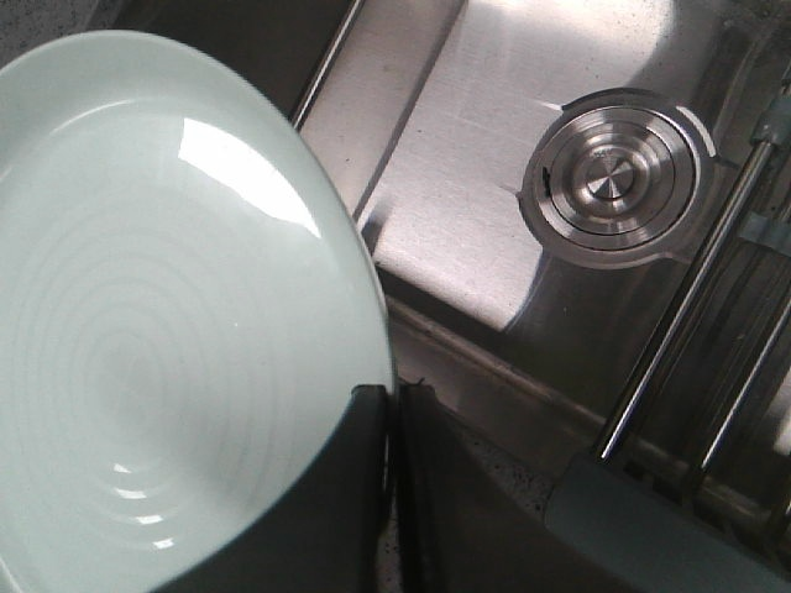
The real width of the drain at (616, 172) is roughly 118 mm.
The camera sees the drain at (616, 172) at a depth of 455 mm.
